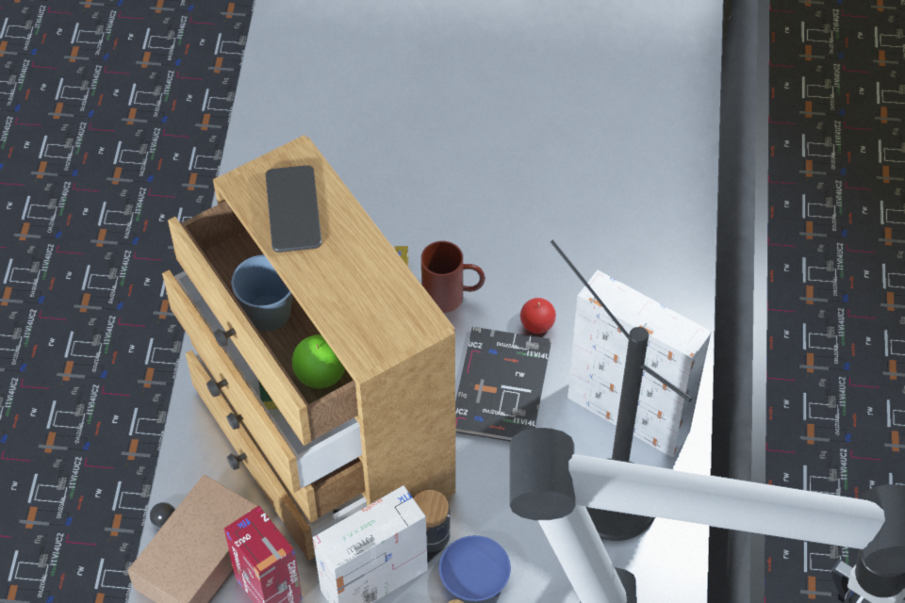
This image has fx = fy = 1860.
How far away does the box near column 372, row 550 sit from the point where this was shot?
A) 4.08 metres B) 6.11 metres C) 2.72 metres D) 1.81 metres
=> C
In this image, which is closer: the spot at column 24, row 138 or the mug near column 447, row 274?
A) the spot at column 24, row 138 B) the mug near column 447, row 274
=> B
Straight-line distance, the bowl near column 474, row 568 to the mug near column 447, row 274?
A) 0.73 metres B) 0.49 metres
=> B
